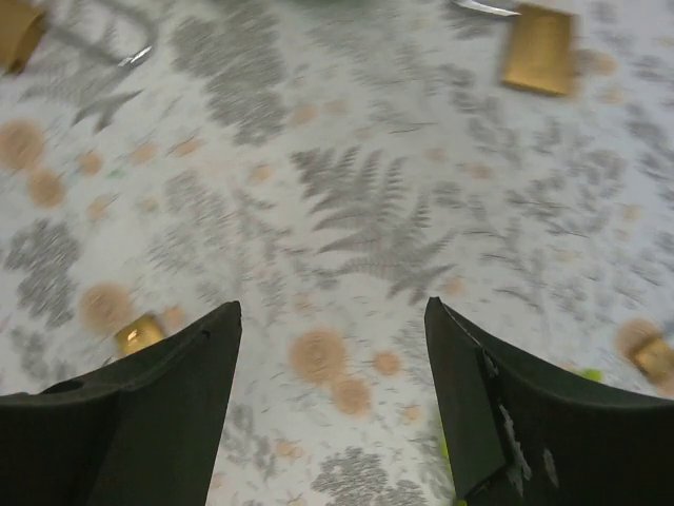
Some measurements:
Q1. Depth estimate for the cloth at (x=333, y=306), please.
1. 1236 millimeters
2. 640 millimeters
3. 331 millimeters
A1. 3

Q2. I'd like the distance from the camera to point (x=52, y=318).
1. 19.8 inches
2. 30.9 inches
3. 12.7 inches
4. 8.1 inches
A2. 3

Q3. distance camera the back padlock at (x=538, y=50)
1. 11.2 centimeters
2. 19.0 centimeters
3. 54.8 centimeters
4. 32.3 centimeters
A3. 4

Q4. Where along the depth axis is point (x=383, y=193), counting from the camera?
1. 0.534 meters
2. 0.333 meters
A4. 2

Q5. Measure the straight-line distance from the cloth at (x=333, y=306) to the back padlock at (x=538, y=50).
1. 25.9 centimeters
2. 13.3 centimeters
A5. 1

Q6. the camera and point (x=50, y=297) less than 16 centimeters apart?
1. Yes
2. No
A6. 2

